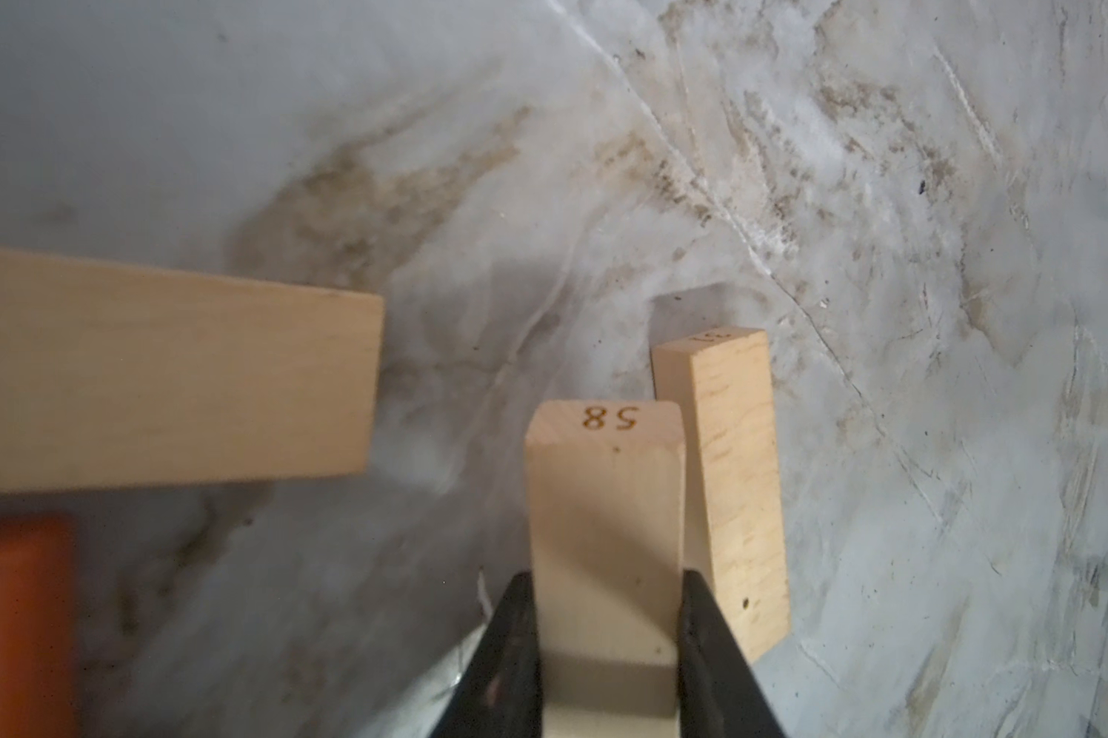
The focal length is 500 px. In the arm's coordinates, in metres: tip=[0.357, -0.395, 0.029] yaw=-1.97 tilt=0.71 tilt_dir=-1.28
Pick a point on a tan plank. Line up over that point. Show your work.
Tan plank: pixel (606, 484)
Where the gripper would land: (612, 610)
Error right in the picture ≈ -0.009 m
Error up in the picture ≈ 0.027 m
Picture right, in the arm's axes = (cos(yaw), sin(yaw)) = (cos(-1.97), sin(-1.97)) = (-0.389, -0.921)
Picture up, in the arm's axes = (-sin(yaw), cos(yaw)) = (0.921, -0.389)
Move = error right × picture right + error up × picture up = -0.009 × (-0.389, -0.921) + 0.027 × (0.921, -0.389) = (0.028, -0.002) m
Goal = tip + move = (0.357, -0.395) + (0.028, -0.002) = (0.385, -0.397) m
Length of the move = √(0.028² + (-0.002)²) = 0.028 m
Already lined up (within 0.02 m)? 0.028 ≥ 0.02, so no
